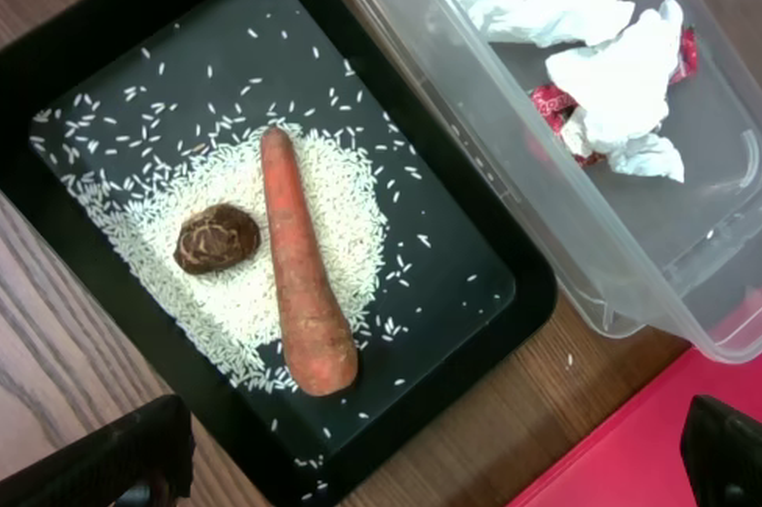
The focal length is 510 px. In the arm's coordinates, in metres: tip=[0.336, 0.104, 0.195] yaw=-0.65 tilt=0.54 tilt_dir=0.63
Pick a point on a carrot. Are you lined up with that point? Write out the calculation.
Carrot: at (320, 351)
Going straight down, the gripper lands at: (379, 321)
Error right in the picture: about -0.030 m
Error up in the picture: about -0.012 m
Picture right, in the arm's axes = (cos(yaw), sin(yaw)) = (cos(-0.65), sin(-0.65)) = (0.796, -0.605)
Picture up, in the arm's axes = (-sin(yaw), cos(yaw)) = (0.605, 0.796)
Move = error right * picture right + error up * picture up = -0.030 * (0.796, -0.605) + (-0.012) * (0.605, 0.796) = (-0.031, 0.009) m
Target = tip + move = (0.336, 0.104) + (-0.031, 0.009) = (0.305, 0.113) m
Distance to move = sqrt((-0.031)^2 + 0.009^2) = 0.032 m
Lined up (within 0.02 m)? 0.032 >= 0.02, so no
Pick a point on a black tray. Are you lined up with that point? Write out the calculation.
Black tray: at (77, 55)
Going straight down, the gripper lands at: (379, 321)
Error right in the picture: about -0.158 m
Error up in the picture: about 0.137 m
Picture right, in the arm's axes = (cos(yaw), sin(yaw)) = (cos(-0.65), sin(-0.65)) = (0.796, -0.605)
Picture up, in the arm's axes = (-sin(yaw), cos(yaw)) = (0.605, 0.796)
Move = error right * picture right + error up * picture up = -0.158 * (0.796, -0.605) + 0.137 * (0.605, 0.796) = (-0.043, 0.205) m
Target = tip + move = (0.336, 0.104) + (-0.043, 0.205) = (0.293, 0.309) m
Distance to move = sqrt((-0.043)^2 + 0.205^2) = 0.209 m
Lined up (within 0.02 m)? 0.209 >= 0.02, so no
